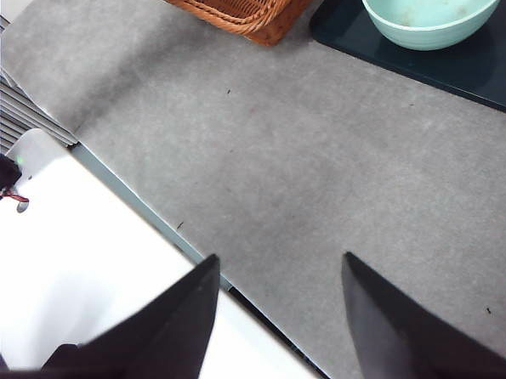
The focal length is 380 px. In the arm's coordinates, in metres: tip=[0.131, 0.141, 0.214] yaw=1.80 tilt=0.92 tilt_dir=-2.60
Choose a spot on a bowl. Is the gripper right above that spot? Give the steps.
Bowl: pixel (434, 6)
Going straight down, the gripper lands at: (378, 328)
Gap right in the image ~ 0.090 m
Gap up in the image ~ 0.291 m
Image right, in the arm's axes = (cos(yaw), sin(yaw)) = (cos(1.80), sin(1.80)) = (-0.227, 0.974)
Image up, in the arm's axes = (-sin(yaw), cos(yaw)) = (-0.974, -0.227)
Move = gap right * image right + gap up * image up = 0.090 * (-0.227, 0.974) + 0.291 * (-0.974, -0.227) = (-0.304, 0.022) m
Target = tip + move = (0.131, 0.141) + (-0.304, 0.022) = (-0.173, 0.163) m
Length of the move = sqrt((-0.304)**2 + 0.022**2) = 0.305 m
Lined up (within 0.02 m)? 0.305 >= 0.02, so no
